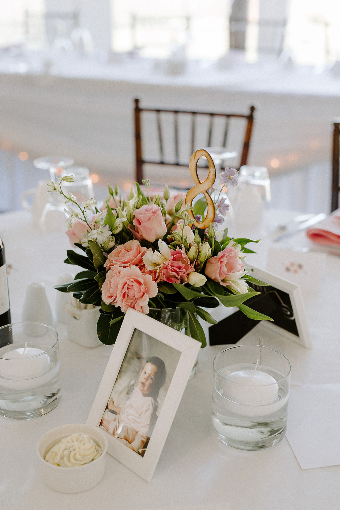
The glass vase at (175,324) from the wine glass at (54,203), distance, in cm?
59.7cm.
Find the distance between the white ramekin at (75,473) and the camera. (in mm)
840mm.
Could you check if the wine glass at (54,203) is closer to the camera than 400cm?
Yes.
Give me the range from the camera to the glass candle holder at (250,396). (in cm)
89.9cm.
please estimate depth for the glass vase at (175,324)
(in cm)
98.7cm.
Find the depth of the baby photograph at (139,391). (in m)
0.904m.
